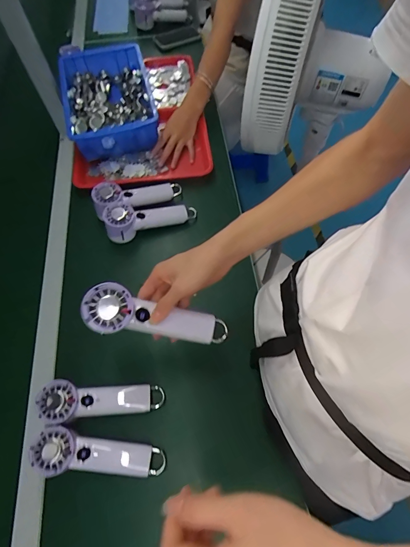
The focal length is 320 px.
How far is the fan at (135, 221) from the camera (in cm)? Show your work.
Endpoints: (101, 217), (196, 217)
Actual size ≈ 21.2 cm
Size in the image = 196 - 101 = 95 px
Distance = focal length * actual size / size in the image = 320 * 21.2 / 95 = 71.4 cm
